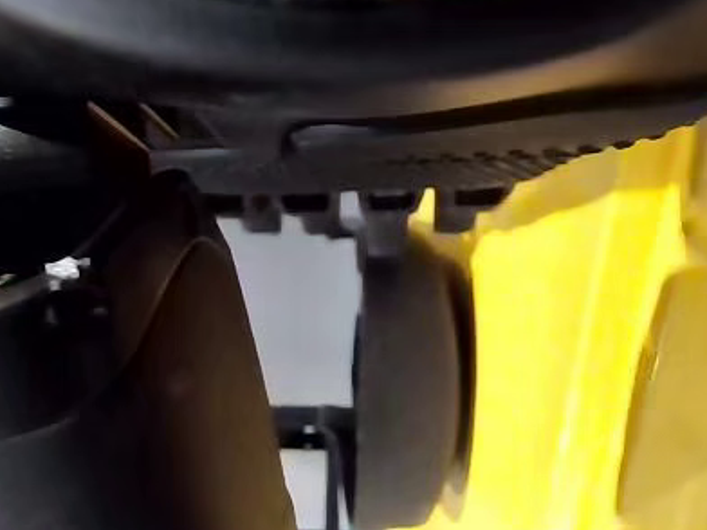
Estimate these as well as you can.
**Could you estimate how far point column 684, row 141 is from the camera? A rough figure will do.**
4 inches

**Need to know the nearer one: point column 260, row 98 or point column 588, row 224.**
point column 260, row 98

**Camera distance of point column 679, row 493? A rough figure will do.**
5 inches

**Determine whether point column 370, row 155 is located at a distance greater than 2.6 inches from the camera. Return a boolean.**
true

**What's the camera depth reading for point column 594, row 429? A rough figure will do.**
5 inches

